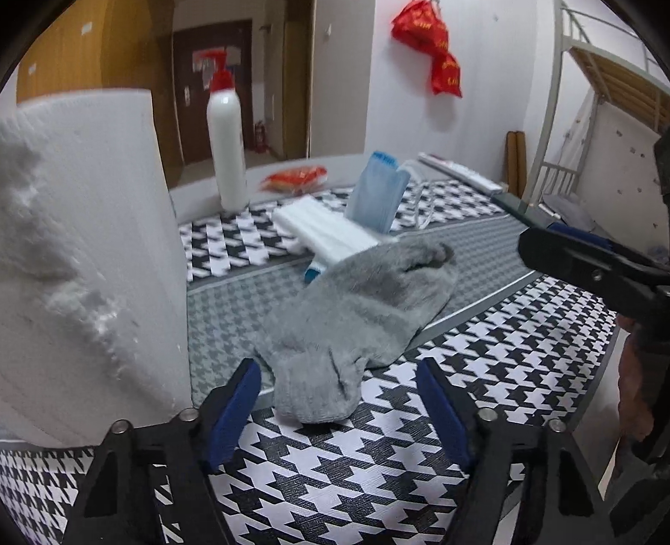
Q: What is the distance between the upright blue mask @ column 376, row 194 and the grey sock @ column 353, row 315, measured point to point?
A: Around 0.104 meters.
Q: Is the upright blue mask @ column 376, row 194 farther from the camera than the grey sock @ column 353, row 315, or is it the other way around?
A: The upright blue mask.
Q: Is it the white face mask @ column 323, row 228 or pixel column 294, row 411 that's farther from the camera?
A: The white face mask @ column 323, row 228.
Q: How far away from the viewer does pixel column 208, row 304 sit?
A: Around 0.184 meters.
